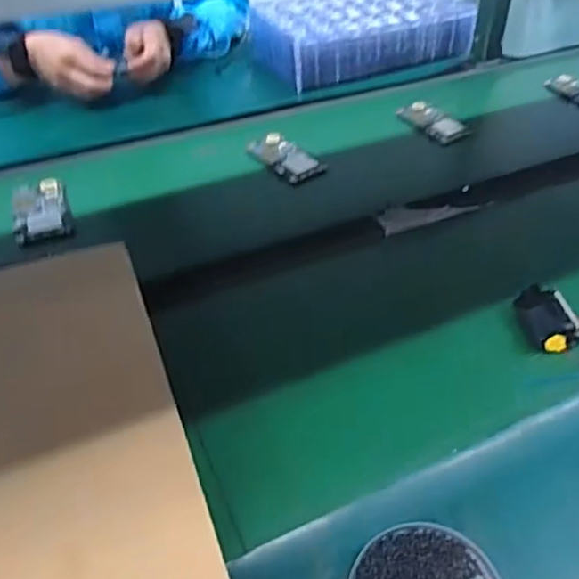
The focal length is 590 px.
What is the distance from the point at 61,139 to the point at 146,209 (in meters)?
0.418

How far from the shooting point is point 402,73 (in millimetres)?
1110

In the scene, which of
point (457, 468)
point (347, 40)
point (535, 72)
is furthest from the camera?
point (535, 72)

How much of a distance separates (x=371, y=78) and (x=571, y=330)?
669 mm

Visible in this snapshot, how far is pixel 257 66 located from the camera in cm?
115.7

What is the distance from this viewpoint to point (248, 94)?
1182 millimetres

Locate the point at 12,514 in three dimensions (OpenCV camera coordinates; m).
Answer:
(-0.250, 0.204, 0.558)

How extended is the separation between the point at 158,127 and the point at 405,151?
51.2 cm

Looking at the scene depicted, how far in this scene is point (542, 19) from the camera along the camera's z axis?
1633mm

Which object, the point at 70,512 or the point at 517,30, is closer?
the point at 70,512

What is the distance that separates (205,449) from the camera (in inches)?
21.40

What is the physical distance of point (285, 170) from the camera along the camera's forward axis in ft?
2.786

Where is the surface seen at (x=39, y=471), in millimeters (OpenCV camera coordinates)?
(-234, 172, 578)

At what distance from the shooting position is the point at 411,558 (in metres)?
0.441

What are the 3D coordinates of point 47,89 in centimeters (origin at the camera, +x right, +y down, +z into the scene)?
(-40.2, -33.5, 102.7)

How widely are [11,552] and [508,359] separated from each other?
1.667 feet

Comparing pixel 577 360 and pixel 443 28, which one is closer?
pixel 577 360

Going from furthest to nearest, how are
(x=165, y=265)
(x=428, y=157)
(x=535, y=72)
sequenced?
(x=535, y=72), (x=428, y=157), (x=165, y=265)

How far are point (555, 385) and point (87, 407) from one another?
473 mm

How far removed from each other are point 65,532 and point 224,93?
2.782 feet

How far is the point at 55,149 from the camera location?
111.6 centimetres

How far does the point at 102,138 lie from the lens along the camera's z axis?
112.9 centimetres

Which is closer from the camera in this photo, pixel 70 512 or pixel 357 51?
pixel 70 512
